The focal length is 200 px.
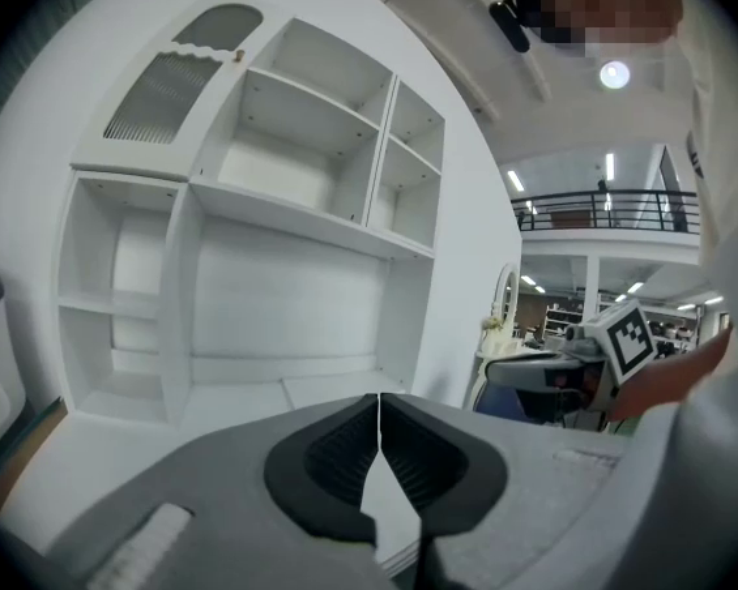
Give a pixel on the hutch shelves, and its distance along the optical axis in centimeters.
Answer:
(294,162), 58.8 centimeters

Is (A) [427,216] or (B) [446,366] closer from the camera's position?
(A) [427,216]

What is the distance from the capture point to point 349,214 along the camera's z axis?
1.811 ft

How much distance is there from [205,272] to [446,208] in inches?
46.21

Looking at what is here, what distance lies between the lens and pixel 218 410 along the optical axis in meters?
0.399

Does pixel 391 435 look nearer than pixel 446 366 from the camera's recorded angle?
Yes

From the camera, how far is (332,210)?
26.17 inches

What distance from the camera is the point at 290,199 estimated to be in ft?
1.980

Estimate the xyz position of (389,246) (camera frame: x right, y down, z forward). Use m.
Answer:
(0.064, -0.153, 0.599)

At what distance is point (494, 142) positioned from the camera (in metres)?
3.508

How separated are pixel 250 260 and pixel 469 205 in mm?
1350

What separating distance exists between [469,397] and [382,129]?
201.7 cm

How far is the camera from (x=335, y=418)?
74 mm

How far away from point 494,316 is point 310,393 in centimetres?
155.7

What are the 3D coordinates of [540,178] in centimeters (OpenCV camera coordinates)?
(410.5, -289.4, 337.6)

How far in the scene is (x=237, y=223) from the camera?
52.2cm

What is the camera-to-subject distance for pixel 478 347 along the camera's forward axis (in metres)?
1.512

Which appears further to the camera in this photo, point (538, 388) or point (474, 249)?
point (474, 249)
